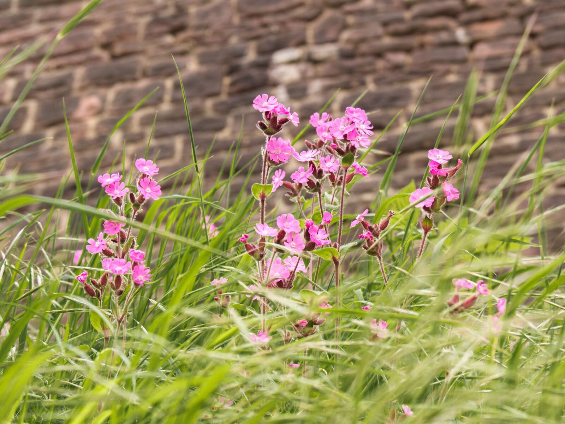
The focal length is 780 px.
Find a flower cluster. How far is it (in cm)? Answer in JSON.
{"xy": [302, 187], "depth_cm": 74.0}
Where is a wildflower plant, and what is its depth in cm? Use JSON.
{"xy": [120, 249], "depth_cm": 68.3}
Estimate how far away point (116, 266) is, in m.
0.65
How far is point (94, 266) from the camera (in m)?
0.82
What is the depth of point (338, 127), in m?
0.69
